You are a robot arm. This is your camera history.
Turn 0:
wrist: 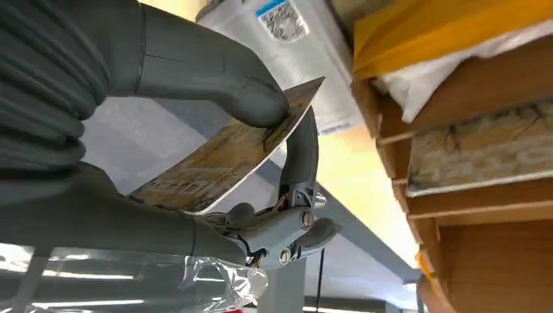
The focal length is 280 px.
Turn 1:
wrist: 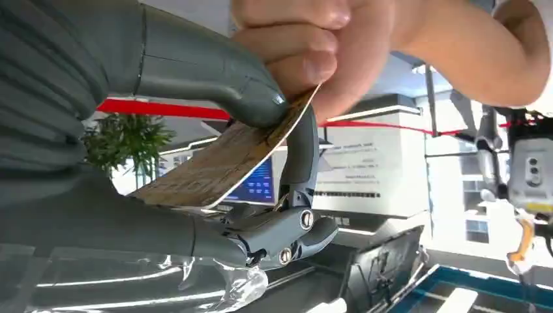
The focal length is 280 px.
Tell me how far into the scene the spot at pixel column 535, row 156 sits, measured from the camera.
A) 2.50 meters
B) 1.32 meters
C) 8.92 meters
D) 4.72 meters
B
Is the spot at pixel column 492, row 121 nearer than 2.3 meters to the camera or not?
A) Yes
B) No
A
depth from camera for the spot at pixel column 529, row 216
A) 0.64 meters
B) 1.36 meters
B
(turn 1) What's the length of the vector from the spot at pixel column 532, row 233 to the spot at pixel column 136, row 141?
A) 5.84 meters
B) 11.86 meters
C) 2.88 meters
C
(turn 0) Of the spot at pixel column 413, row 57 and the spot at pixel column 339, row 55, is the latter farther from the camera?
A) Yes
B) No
A
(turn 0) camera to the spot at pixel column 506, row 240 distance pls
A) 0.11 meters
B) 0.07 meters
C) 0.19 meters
C
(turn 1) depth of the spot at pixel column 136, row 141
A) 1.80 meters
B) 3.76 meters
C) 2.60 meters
C
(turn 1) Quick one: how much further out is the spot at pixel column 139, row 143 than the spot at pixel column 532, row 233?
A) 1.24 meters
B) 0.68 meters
A
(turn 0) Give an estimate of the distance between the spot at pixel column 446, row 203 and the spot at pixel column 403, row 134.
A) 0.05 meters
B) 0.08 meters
A
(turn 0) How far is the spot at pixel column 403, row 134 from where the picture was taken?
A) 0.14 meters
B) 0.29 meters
A
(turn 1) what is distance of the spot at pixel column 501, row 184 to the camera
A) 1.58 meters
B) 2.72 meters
A
